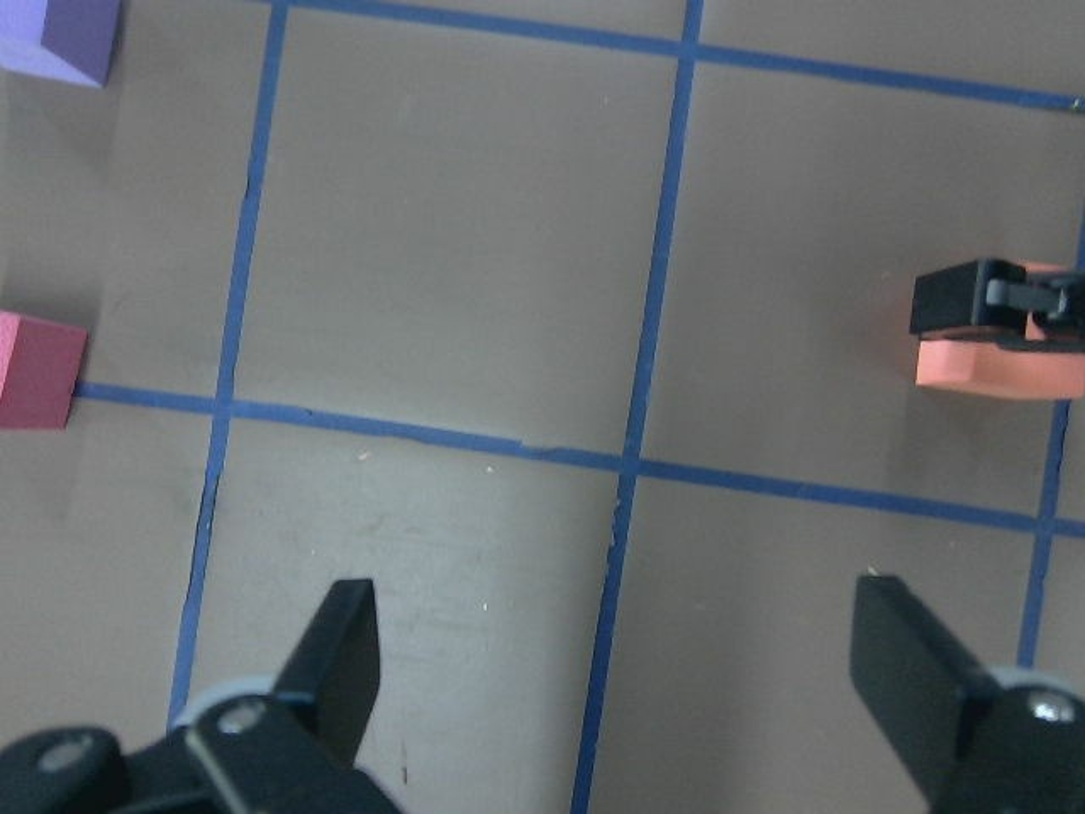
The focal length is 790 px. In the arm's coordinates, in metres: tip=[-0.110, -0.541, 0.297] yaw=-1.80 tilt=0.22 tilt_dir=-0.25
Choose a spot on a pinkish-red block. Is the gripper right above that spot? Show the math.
Pinkish-red block: pixel (39, 351)
Going straight down, the gripper lands at: (587, 477)
Error right in the picture: about -0.295 m
Error up in the picture: about 0.074 m
Picture right, in the arm's axes = (cos(yaw), sin(yaw)) = (cos(-1.80), sin(-1.80)) = (-0.227, -0.974)
Picture up, in the arm's axes = (-sin(yaw), cos(yaw)) = (0.974, -0.227)
Move = error right * picture right + error up * picture up = -0.295 * (-0.227, -0.974) + 0.074 * (0.974, -0.227) = (0.139, 0.271) m
Goal = tip + move = (-0.110, -0.541) + (0.139, 0.271) = (0.029, -0.270) m
Length of the move = sqrt(0.139^2 + 0.271^2) = 0.305 m
Lined up (within 0.02 m)? 0.305 >= 0.02, so no
